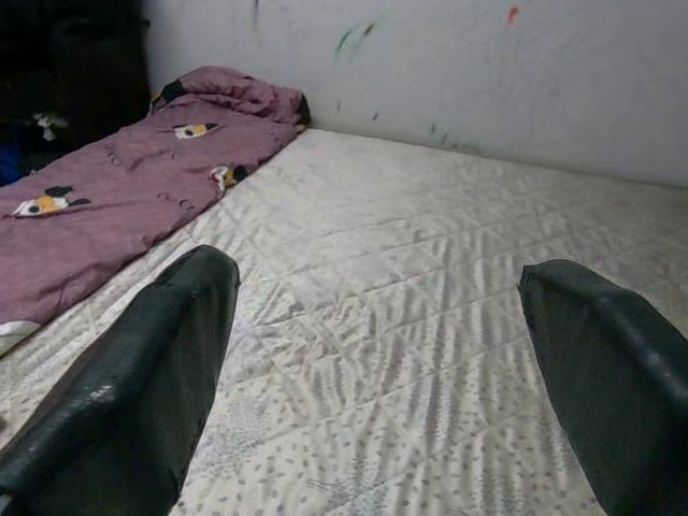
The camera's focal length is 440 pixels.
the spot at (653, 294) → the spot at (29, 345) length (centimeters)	100.2
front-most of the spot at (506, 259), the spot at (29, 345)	spot at (29, 345)
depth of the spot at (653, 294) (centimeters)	79.7
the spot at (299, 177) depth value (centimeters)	107.6
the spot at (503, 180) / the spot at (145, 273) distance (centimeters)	91.5
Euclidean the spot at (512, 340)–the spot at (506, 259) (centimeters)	22.9
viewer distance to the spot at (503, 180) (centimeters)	118.1
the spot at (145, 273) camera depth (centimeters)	72.0
